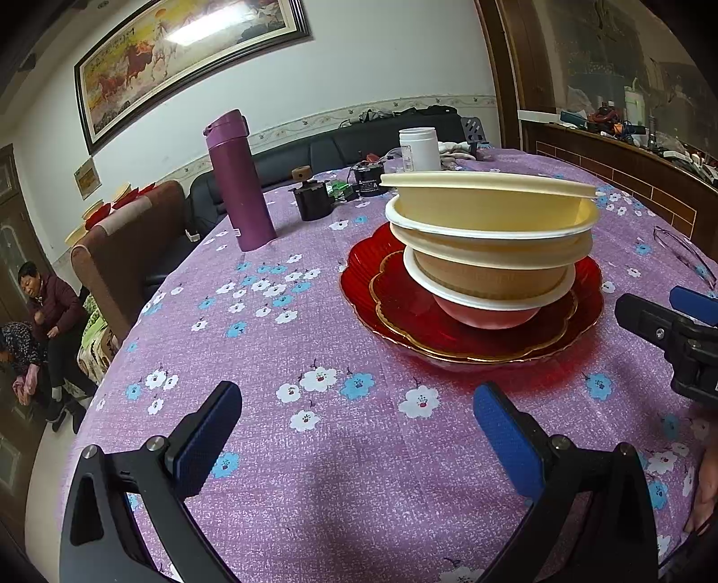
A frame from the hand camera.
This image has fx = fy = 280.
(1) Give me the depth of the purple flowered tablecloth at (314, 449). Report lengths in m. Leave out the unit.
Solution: 0.147
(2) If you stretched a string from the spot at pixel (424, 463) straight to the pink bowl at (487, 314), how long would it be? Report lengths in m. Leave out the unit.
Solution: 0.094
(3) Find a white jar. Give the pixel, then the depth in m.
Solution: (418, 148), 0.513 m
